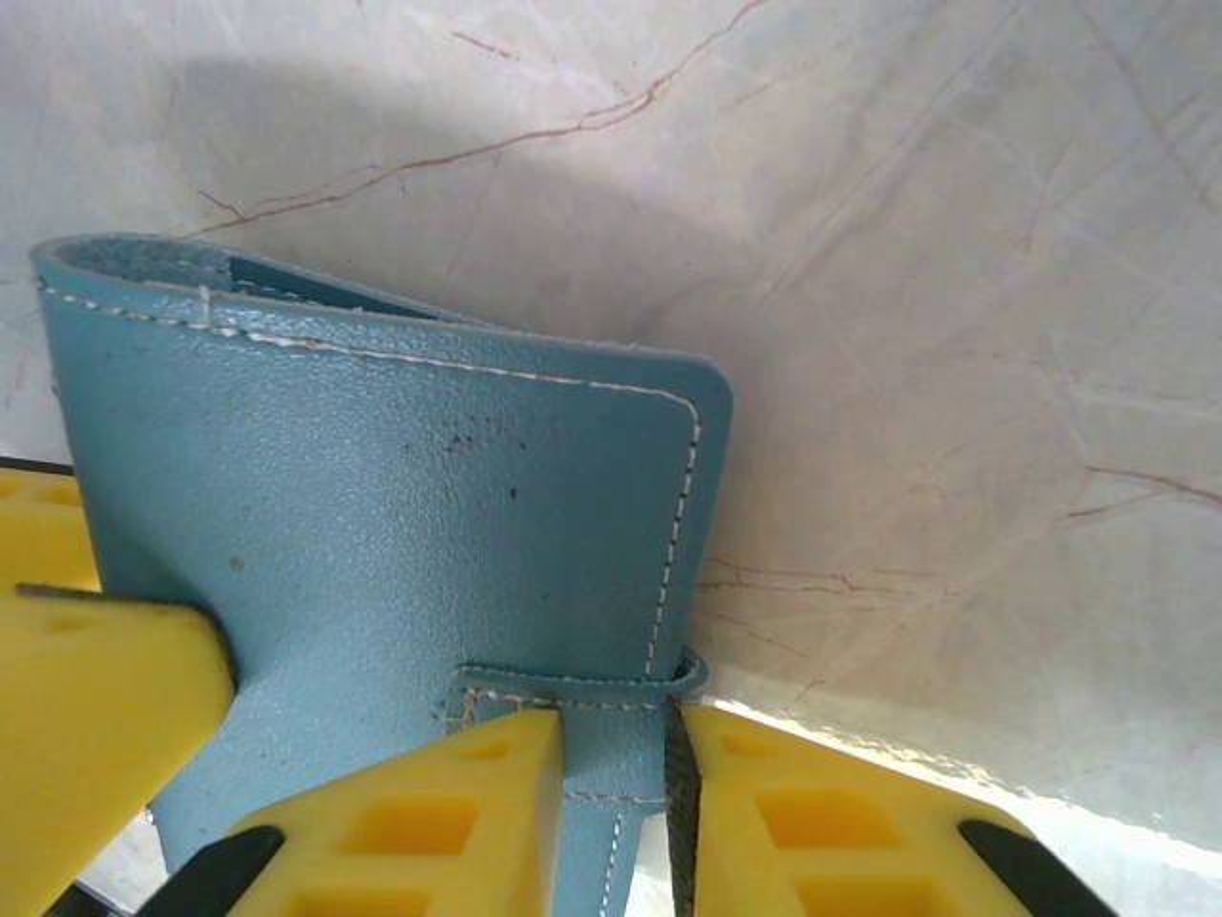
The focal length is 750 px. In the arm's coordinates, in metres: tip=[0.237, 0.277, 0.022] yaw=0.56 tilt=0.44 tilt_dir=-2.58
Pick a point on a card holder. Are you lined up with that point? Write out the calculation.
Card holder: pixel (382, 497)
Going straight down, the gripper lands at: (614, 744)
Error right in the picture ≈ -0.022 m
Error up in the picture ≈ 0.034 m
Picture right, in the arm's axes = (cos(yaw), sin(yaw)) = (cos(0.56), sin(0.56)) = (0.847, 0.531)
Picture up, in the arm's axes = (-sin(yaw), cos(yaw)) = (-0.531, 0.847)
Move = error right × picture right + error up × picture up = -0.022 × (0.847, 0.531) + 0.034 × (-0.531, 0.847) = (-0.037, 0.017) m
New position = tip + move = (0.237, 0.277) + (-0.037, 0.017) = (0.200, 0.294) m
Length of the move = √((-0.037)² + 0.017²) = 0.041 m
Lined up (within 0.02 m)? 0.041 ≥ 0.02, so no
